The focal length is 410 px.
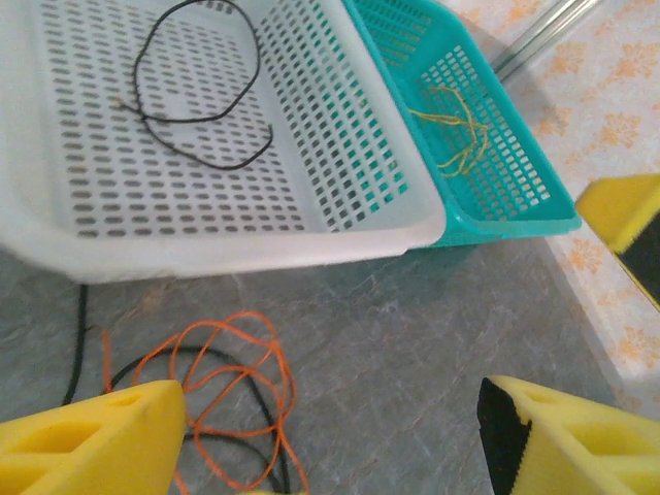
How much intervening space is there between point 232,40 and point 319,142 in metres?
0.159

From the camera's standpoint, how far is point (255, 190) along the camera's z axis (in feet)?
1.115

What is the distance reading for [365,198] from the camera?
0.325 m

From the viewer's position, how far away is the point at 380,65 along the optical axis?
1.134ft

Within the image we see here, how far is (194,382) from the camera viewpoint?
0.805 feet

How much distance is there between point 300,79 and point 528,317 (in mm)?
387

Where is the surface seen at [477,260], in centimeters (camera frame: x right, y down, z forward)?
(18.8, 1.5, 49.7)

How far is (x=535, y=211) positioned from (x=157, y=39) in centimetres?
44.5

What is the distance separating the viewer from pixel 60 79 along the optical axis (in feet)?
0.924

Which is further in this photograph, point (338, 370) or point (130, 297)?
point (338, 370)

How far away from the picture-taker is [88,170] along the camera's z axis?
0.856 feet

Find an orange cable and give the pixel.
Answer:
(233, 385)

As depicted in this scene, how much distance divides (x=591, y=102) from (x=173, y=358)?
26.60 inches

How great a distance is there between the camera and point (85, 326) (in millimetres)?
226

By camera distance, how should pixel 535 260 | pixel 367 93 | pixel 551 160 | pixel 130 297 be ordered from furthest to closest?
pixel 551 160 > pixel 535 260 > pixel 367 93 > pixel 130 297

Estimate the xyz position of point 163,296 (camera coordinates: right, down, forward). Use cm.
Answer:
(-10.4, 3.1, 25.9)

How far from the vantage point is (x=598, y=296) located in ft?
1.978

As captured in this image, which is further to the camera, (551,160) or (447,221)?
(551,160)
